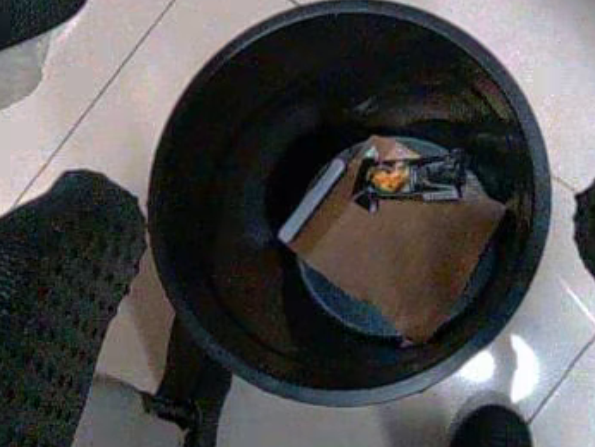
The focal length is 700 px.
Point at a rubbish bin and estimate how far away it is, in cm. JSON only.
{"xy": [318, 71], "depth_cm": 52.2}
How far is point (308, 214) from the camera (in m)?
0.615
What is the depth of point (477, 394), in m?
0.594
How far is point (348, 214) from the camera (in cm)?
62.5
